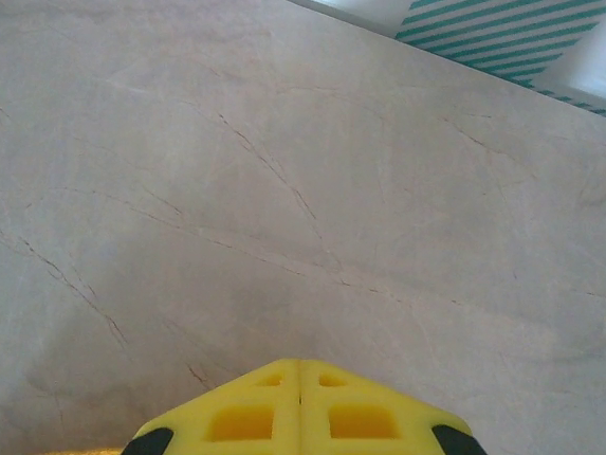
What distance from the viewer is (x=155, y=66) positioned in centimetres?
22.4

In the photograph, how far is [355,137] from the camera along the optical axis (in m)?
0.227

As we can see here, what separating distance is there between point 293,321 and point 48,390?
119 mm

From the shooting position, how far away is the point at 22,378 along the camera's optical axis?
19.1 cm

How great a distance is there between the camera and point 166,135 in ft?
0.713

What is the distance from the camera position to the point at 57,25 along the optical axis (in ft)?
0.731

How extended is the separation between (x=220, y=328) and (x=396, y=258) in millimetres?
96

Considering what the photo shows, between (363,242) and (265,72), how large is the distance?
0.354 feet

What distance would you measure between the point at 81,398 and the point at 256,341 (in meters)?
0.085

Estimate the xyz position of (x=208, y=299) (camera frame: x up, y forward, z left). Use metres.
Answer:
(-0.036, 0.205, 0.046)

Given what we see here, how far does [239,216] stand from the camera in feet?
0.700

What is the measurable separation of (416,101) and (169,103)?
13.6cm

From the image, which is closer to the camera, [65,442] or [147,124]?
[65,442]

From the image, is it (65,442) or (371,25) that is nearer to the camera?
(65,442)

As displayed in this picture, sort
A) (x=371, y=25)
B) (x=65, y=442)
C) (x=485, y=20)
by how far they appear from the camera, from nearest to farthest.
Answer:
(x=65, y=442) < (x=485, y=20) < (x=371, y=25)

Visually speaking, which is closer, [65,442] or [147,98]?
[65,442]

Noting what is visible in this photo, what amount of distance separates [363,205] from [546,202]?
0.341ft

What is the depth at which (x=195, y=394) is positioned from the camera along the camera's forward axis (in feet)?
0.644

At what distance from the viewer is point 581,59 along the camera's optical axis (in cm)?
22.2

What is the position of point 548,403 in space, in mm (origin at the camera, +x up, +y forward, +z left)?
(-90, 211, -125)

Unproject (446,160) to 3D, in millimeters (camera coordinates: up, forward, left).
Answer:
(37, 229, -79)

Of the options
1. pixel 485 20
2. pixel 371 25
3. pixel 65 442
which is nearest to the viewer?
pixel 65 442

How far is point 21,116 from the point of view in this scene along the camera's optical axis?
21.2 cm
